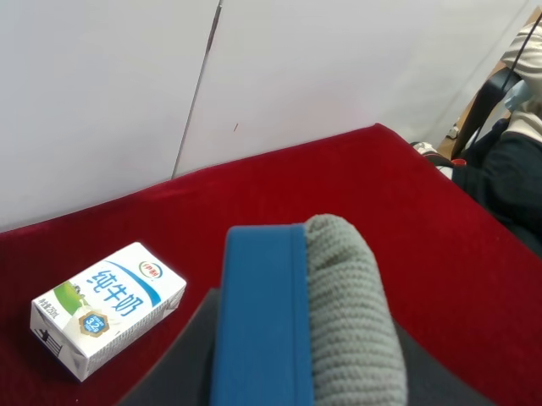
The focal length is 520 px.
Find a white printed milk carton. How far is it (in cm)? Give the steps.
Location: (87, 319)
Edges: (82, 271), (134, 339)
Size in pixels = sqrt((134 - 82)^2 + (339 - 271)^2) = 86 px
Real size: about 7.0 cm
Depth = focal length * real size / size in pixels = 520 * 7.0 / 86 = 42.3 cm
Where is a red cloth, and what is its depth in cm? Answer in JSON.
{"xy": [463, 282], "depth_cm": 65.2}
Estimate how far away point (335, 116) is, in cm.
79.3
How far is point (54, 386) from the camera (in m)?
0.391
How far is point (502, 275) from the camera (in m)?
0.691
